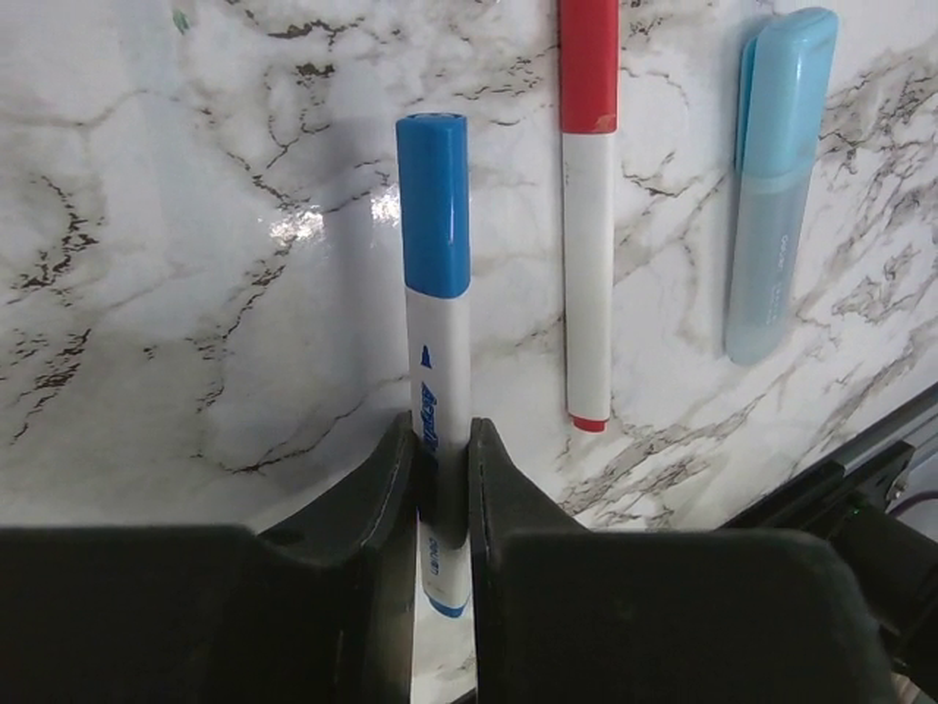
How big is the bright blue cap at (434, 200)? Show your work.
True size ≈ 3.1 cm
Edges: (430, 113), (439, 296)
Size in the image = sqrt((439 - 430)^2 + (296 - 113)^2) = 183 px
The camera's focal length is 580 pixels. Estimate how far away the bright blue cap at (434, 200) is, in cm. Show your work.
Distance = focal length * true size / size in the image = 580 * 3.1 / 183 = 9.8 cm
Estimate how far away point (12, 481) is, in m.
0.11
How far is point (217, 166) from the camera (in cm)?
10.2
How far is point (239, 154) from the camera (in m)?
0.10
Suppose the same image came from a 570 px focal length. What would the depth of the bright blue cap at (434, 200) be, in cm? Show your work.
Distance = focal length * true size / size in the image = 570 * 3.1 / 183 = 9.7 cm
